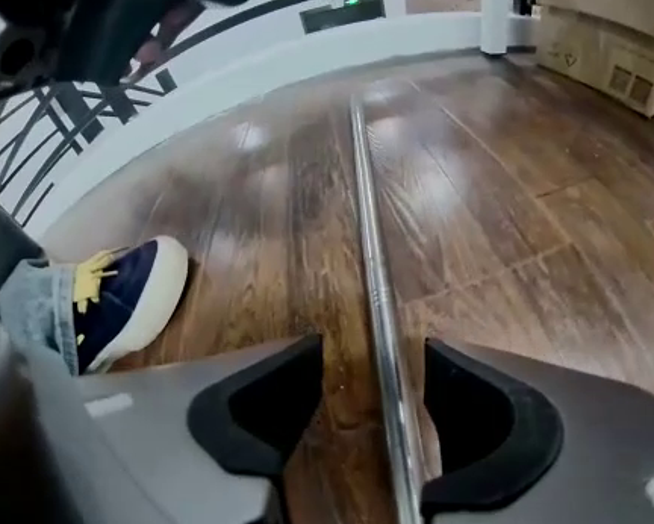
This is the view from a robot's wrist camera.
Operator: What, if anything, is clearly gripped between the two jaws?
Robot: Nothing clearly gripped; a metal rod lies between them
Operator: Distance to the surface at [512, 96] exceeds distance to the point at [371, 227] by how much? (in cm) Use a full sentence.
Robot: In this image, the surface at [512, 96] is behind the point at [371, 227] by roughly 4.2 centimetres.
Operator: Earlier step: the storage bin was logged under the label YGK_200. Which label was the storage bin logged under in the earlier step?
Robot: YGK_200
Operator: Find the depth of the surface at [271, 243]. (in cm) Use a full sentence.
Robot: The picture puts the surface at [271, 243] at a depth of 22.0 centimetres.
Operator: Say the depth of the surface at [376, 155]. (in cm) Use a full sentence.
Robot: Judging by eye, the surface at [376, 155] is 24.2 centimetres from the camera.
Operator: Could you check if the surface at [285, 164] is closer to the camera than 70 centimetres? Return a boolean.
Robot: True
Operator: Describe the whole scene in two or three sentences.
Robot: A gripper with two black-tipped jaws looks over a glossy brown wood-look floor, where a long, shiny metal rod runs away from the camera. On the left is a foot in a dark blue shoe with yellow laces and a pale sole, below a light blue trouser leg. A cardboard box sits at the upper right, and there are white surfaces and dark crossing bars in the background.
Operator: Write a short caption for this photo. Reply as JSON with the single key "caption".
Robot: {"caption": "A gripper's view of a shiny metal rod on a wood-look floor, with a person's shoe at the left"}
